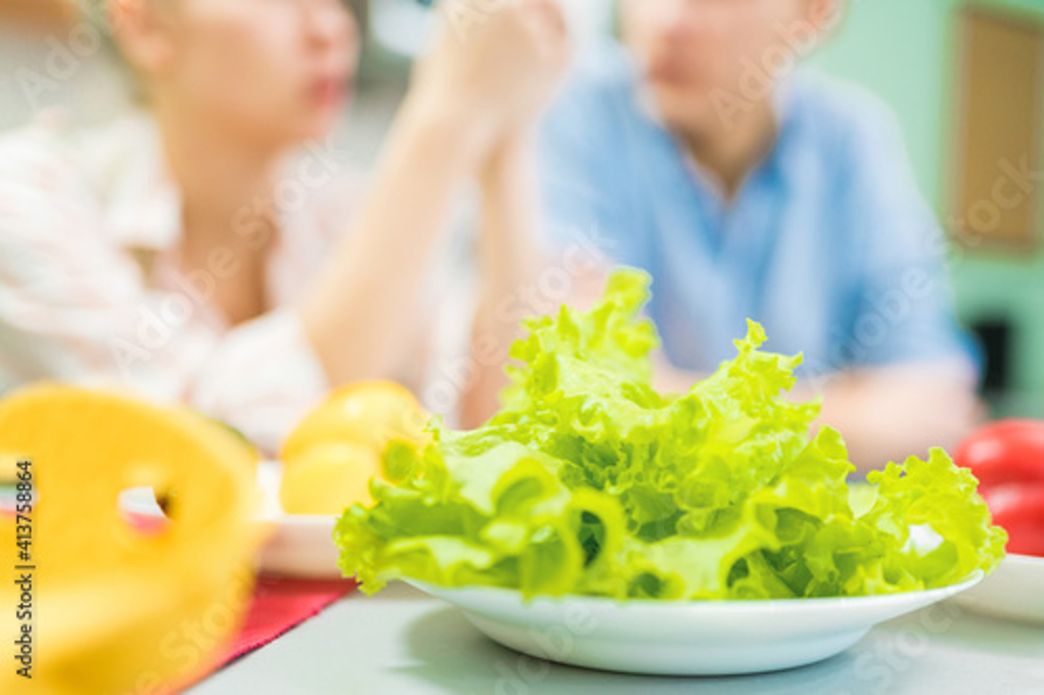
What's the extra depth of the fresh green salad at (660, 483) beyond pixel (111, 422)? roughly 94 millimeters
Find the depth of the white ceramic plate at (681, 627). roughly 515 millimeters
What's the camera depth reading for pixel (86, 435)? roughly 444 millimeters
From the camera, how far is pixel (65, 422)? roughly 447 millimeters
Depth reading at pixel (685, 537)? roughly 532 millimeters
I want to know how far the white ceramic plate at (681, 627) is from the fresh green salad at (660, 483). roughly 50 millimeters
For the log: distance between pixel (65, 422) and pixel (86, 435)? roughly 8 millimeters
